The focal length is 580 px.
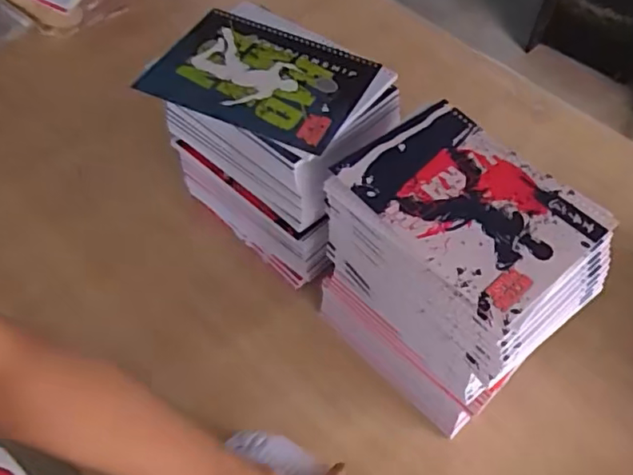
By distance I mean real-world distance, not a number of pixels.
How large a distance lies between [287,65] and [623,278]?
20.02 inches

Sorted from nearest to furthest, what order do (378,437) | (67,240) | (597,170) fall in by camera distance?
(378,437)
(67,240)
(597,170)

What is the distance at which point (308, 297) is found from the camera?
69.9cm

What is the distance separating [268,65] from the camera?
591 mm

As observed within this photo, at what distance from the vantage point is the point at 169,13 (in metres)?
1.11

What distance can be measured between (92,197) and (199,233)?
0.568 feet

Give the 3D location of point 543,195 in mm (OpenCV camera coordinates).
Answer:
(194, -36, 487)

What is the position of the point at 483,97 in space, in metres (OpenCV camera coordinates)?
(0.281, -0.236, 0.967)

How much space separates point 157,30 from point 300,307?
650 mm

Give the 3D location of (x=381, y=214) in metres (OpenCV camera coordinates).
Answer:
(0.053, -0.018, 0.469)

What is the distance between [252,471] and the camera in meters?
0.42

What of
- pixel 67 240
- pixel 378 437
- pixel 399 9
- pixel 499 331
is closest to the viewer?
pixel 499 331

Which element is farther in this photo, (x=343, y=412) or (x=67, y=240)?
(x=67, y=240)

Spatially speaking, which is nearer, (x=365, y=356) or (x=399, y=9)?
(x=365, y=356)

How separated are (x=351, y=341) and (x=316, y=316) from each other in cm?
5.6

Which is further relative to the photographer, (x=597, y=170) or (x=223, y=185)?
(x=597, y=170)

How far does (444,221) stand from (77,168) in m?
0.62

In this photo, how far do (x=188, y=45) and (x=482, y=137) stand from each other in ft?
1.03

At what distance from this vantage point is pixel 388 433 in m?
0.60

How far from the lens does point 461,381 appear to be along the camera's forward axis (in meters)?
0.49

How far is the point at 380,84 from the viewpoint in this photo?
577 mm

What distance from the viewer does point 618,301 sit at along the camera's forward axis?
70.5 centimetres

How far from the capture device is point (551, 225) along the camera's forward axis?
0.47 m
